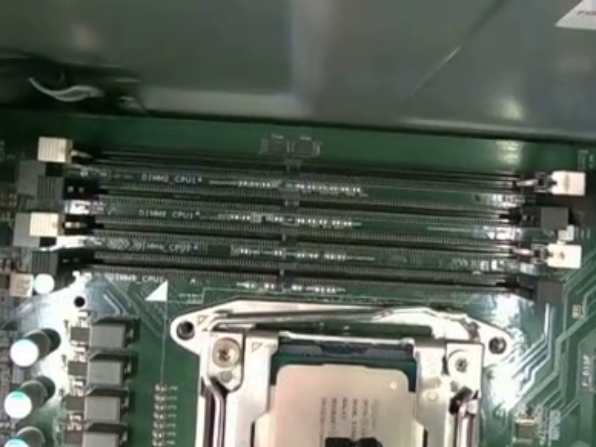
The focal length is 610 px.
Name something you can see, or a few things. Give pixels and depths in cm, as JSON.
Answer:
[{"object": "socket", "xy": [340, 432], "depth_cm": 17.7}, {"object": "cover plate", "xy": [234, 426], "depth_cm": 17.8}]

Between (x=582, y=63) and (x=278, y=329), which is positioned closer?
(x=582, y=63)

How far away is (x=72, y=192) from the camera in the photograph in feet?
0.569

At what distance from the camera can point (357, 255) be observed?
0.596 ft

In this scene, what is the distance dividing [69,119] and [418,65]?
0.114 meters

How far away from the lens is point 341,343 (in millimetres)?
179

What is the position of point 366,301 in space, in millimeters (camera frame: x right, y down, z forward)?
(21, 23, 182)

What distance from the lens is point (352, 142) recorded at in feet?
0.599

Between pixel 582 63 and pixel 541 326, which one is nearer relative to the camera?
pixel 582 63

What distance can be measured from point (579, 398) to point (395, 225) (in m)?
0.079

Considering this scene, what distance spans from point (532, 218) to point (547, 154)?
23 mm

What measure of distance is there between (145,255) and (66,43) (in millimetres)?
73

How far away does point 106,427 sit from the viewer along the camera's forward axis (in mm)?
180

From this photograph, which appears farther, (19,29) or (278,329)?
(278,329)

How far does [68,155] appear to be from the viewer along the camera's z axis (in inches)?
6.61

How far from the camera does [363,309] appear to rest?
182mm

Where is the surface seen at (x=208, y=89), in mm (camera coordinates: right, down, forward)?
(-24, -37, 166)

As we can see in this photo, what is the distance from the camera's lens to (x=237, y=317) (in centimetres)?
18.2
